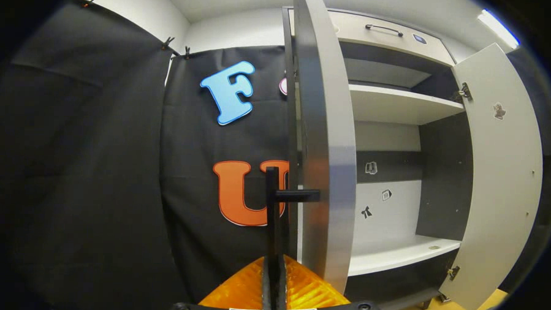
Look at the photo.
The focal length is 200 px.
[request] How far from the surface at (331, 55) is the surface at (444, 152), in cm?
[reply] It's about 58.4 cm.
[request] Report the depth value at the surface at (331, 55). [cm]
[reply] It's 12.2 cm away.
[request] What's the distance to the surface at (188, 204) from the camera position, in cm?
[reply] The depth is 75.1 cm.
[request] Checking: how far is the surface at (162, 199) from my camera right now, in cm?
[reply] Its depth is about 74.1 cm.
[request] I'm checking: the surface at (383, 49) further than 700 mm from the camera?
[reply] no
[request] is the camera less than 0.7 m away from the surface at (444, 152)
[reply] yes
